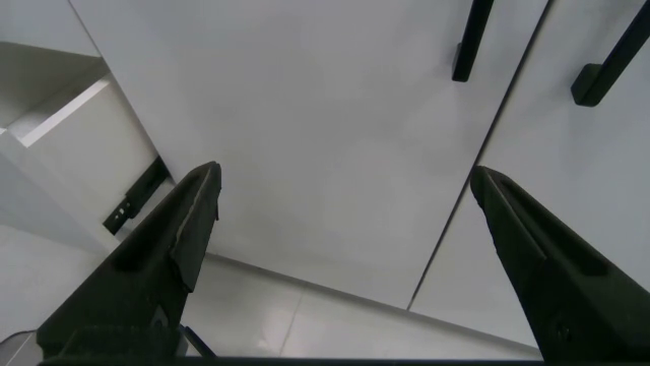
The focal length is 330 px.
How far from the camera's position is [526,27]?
210mm

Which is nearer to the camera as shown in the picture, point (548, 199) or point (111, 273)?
point (111, 273)

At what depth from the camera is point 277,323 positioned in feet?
2.290

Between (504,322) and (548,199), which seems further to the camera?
(504,322)

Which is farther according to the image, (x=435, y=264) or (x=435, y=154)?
(x=435, y=264)

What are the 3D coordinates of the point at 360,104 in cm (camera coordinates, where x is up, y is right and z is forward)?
(7.0, 3.2, 29.7)

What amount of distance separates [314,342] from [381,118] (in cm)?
53.7

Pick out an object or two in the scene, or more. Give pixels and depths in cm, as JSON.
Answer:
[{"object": "cabinet doors", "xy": [305, 122], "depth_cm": 34.1}]

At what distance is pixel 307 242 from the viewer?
0.526 m

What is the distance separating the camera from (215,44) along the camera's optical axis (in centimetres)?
30.2

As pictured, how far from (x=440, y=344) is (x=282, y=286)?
1.129 feet

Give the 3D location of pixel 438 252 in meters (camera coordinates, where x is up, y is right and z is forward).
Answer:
(-0.089, 0.144, 0.423)

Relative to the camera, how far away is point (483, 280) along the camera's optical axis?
43.8 centimetres

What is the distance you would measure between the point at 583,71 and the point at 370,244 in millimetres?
314

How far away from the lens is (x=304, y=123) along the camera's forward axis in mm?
343

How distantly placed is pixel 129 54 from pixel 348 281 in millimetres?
456

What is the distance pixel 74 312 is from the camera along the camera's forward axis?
6.4 centimetres

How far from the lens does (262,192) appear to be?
472 millimetres
